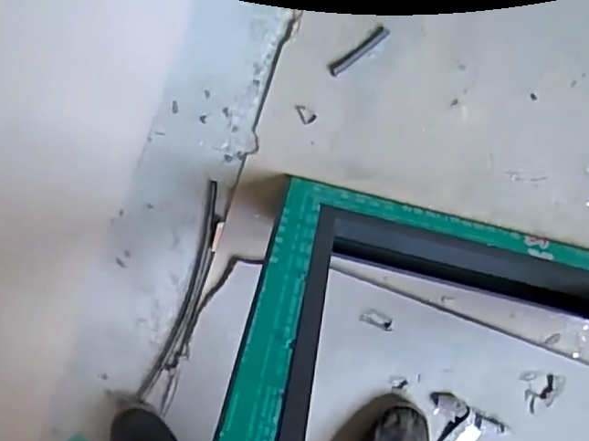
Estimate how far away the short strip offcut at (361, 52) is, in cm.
80.1
